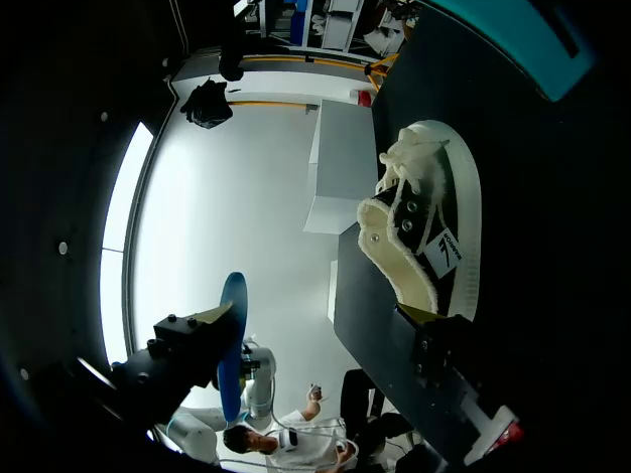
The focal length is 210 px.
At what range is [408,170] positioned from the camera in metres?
0.179

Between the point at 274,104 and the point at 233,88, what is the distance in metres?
1.011

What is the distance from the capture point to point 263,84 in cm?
175.0

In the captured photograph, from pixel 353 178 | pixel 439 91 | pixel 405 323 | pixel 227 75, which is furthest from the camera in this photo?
pixel 227 75

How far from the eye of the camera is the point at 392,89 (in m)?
0.357

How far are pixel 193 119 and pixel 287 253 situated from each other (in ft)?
4.310

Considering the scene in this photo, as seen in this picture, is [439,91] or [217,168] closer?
[439,91]

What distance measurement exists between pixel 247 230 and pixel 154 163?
132.2cm

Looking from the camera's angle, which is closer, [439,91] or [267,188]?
[439,91]

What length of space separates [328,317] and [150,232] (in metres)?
1.771

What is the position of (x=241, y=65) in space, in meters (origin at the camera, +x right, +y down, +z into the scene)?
(-0.739, -1.691, 1.498)

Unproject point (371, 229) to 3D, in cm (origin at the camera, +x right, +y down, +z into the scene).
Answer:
(6.1, -0.7, 22.8)

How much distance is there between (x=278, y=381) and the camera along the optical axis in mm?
1478

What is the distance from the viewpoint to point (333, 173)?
43.9 centimetres

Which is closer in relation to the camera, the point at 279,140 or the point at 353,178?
the point at 353,178

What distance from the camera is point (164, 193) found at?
1.604m

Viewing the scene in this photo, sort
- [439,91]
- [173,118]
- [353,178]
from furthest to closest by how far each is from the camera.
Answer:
[173,118], [353,178], [439,91]

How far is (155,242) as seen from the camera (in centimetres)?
153.5

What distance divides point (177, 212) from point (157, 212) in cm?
25.0

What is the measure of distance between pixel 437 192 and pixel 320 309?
1580 mm

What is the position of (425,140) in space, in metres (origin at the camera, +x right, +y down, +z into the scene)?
(0.112, -0.098, 0.179)

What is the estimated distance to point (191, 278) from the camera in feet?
5.025

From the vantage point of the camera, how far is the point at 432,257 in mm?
160
